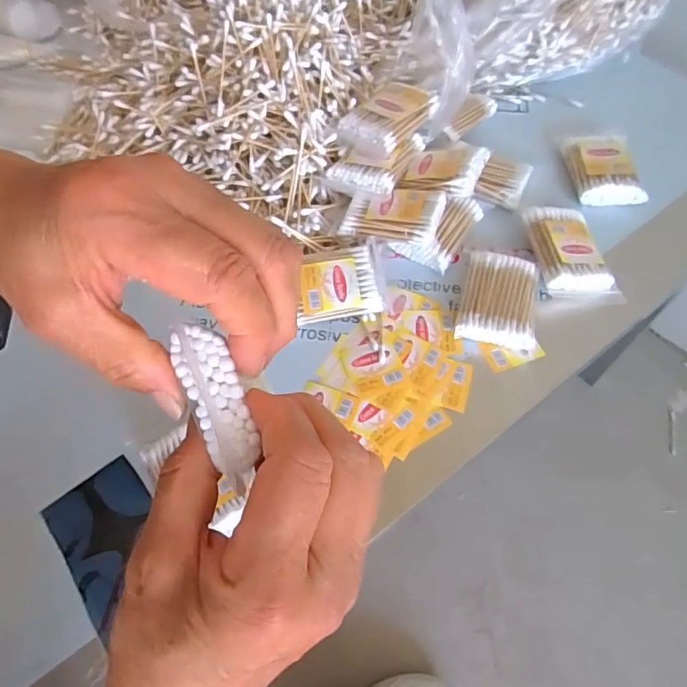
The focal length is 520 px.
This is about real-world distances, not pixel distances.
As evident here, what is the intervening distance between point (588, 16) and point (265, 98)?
0.317m

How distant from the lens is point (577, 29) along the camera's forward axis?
487 mm

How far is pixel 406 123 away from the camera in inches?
16.72

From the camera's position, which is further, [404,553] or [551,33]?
[404,553]

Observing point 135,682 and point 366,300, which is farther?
point 366,300

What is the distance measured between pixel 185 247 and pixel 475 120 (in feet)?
1.346

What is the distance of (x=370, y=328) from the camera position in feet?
1.303

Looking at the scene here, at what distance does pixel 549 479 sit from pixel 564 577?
5.28 inches

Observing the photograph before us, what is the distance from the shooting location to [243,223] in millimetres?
175

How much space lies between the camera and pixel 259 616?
0.143 metres

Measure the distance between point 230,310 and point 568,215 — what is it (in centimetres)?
35.2

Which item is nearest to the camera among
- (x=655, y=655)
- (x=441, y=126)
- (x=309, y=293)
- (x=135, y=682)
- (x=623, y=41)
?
(x=135, y=682)

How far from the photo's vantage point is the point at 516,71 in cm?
50.8

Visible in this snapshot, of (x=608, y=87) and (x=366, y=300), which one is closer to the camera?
(x=366, y=300)

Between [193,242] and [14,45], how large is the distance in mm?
604

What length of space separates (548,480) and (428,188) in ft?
1.767

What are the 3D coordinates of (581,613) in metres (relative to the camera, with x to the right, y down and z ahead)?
(0.327, 0.370, 0.709)

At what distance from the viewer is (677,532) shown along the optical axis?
74.9 centimetres

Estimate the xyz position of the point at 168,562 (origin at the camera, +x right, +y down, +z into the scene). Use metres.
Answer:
(-0.056, 0.070, 0.166)

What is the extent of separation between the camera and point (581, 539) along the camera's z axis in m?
0.743

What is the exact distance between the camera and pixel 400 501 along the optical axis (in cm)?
33.3

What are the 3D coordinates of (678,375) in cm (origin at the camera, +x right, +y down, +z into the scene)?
(56.7, 5.4, 87.6)

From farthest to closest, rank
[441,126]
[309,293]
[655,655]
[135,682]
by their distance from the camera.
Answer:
1. [655,655]
2. [441,126]
3. [309,293]
4. [135,682]
